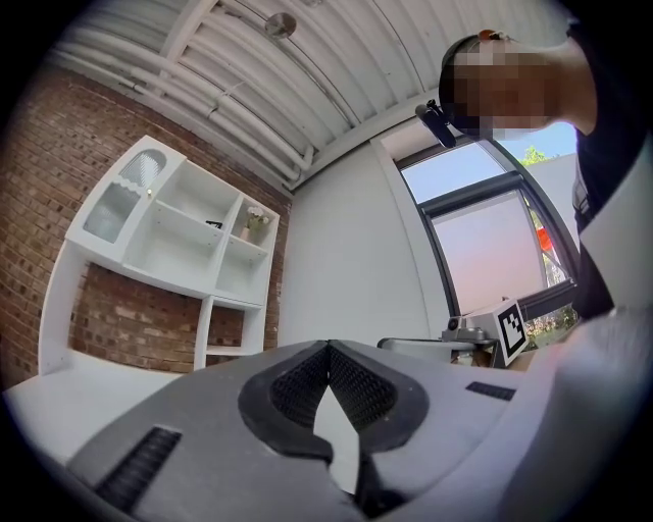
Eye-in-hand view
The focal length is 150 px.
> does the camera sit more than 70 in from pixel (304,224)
Nope.
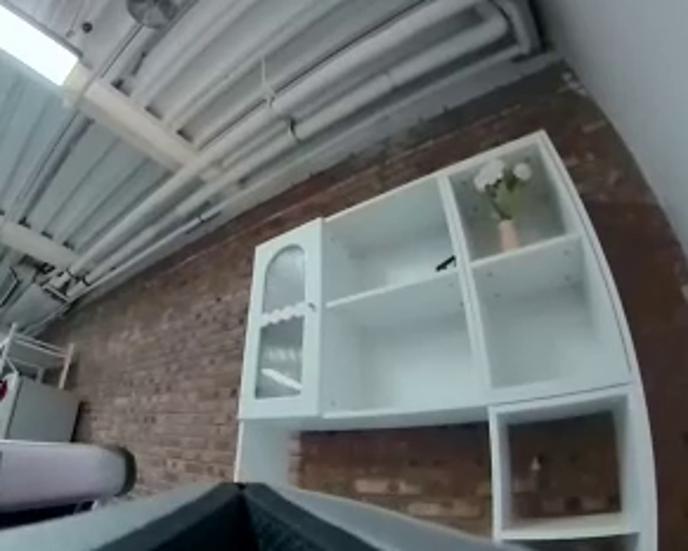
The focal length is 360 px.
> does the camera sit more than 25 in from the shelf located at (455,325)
Yep.
